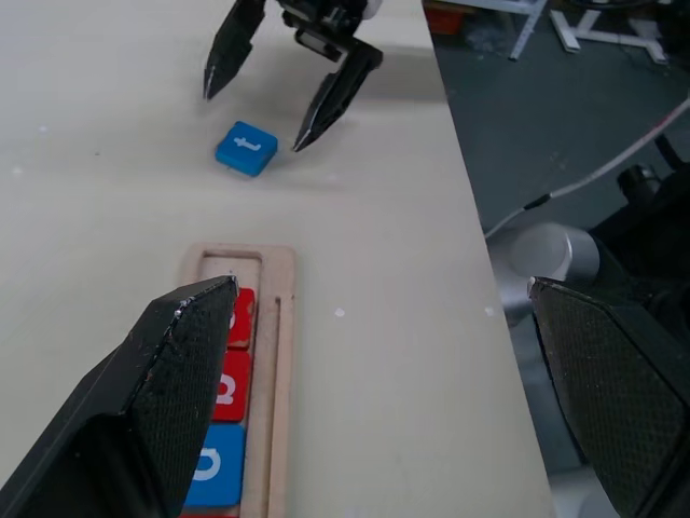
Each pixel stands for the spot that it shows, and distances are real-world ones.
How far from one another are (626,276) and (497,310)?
22.6cm

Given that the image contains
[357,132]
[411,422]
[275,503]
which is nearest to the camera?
[275,503]

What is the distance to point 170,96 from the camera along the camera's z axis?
28.7 cm

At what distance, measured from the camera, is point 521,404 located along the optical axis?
0.22 metres

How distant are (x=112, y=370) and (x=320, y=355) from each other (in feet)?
0.51

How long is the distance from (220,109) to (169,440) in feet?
0.87

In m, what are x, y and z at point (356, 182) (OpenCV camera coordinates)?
(0.008, -0.050, 0.275)

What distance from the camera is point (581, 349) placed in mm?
82

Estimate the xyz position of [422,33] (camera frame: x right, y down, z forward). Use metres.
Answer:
(0.070, -0.205, 0.381)

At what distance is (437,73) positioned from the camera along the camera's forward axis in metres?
0.35

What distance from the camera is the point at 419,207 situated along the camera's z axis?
27.4 centimetres

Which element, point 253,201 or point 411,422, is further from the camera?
point 253,201

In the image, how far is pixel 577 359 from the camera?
83mm

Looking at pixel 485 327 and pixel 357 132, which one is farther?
pixel 357 132

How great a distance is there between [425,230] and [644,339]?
0.655 feet

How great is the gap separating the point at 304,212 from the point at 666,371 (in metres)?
0.21

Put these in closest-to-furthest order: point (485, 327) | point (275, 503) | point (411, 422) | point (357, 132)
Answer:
point (275, 503)
point (411, 422)
point (485, 327)
point (357, 132)

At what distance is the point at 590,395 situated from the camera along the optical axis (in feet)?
0.26

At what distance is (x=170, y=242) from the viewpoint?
9.15 inches

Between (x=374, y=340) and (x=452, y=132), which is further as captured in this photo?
(x=452, y=132)

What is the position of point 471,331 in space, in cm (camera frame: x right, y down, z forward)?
(7.0, 3.9, 23.4)

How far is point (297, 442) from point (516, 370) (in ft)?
0.40

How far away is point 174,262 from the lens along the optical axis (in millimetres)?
227
